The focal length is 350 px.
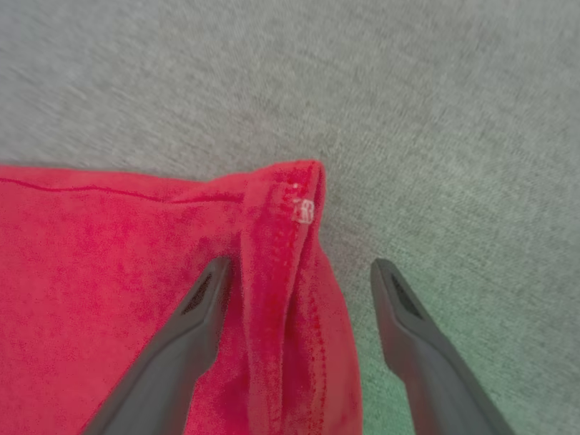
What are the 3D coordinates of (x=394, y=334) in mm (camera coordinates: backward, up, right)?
(-83, -27, 24)

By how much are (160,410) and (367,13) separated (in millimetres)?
132

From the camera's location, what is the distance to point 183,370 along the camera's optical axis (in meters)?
0.071

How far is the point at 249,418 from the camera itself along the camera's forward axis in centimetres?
10.3

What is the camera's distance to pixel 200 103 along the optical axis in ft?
0.378

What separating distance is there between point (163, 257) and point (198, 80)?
59mm

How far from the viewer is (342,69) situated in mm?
118

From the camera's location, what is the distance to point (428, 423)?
2.58 inches

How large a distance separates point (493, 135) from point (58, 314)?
0.497 feet

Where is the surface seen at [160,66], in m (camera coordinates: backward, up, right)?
(-0.116, 0.050, -0.043)

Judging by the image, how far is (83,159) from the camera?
0.370 feet

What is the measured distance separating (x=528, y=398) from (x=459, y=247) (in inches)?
2.10

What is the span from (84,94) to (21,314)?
7.2 centimetres

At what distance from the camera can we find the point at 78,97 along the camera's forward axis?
0.375 feet

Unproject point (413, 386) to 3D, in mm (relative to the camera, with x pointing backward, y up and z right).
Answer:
(-74, -36, 26)

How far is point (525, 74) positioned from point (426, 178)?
0.182ft

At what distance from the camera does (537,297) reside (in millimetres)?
114

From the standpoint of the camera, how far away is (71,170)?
11.0 centimetres
